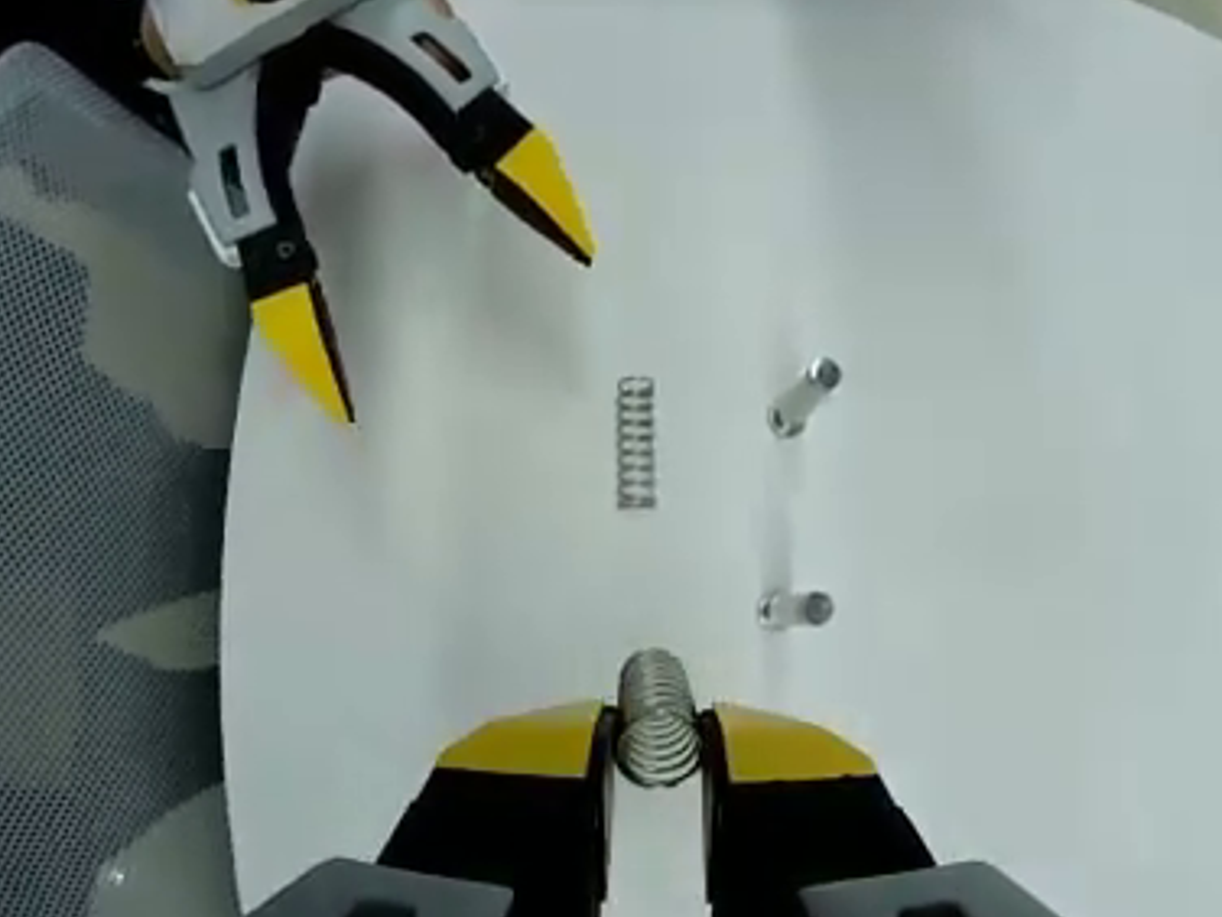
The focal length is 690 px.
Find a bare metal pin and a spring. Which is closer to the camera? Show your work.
Bare metal pin: pixel (794, 404), depth ≈ 26.0 cm
Spring: pixel (635, 395), depth ≈ 28.7 cm
Depths: 26.0 < 28.7
Answer: bare metal pin
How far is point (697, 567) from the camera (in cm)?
26.8
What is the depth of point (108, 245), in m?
0.225
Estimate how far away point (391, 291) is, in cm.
29.8
